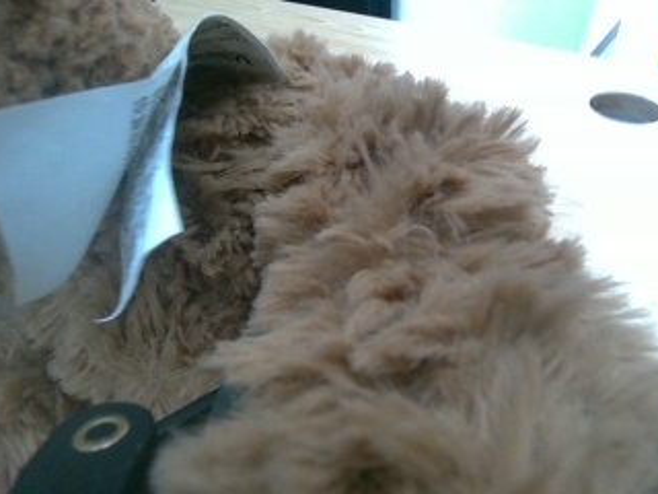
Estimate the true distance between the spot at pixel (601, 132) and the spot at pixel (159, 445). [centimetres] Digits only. 32.0
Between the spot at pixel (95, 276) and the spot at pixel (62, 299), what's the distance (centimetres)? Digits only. 1.0
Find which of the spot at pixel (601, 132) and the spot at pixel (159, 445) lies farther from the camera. spot at pixel (601, 132)
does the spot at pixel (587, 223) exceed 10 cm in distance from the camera Yes
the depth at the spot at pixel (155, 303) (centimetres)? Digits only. 10.8
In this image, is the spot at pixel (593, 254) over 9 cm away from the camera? Yes
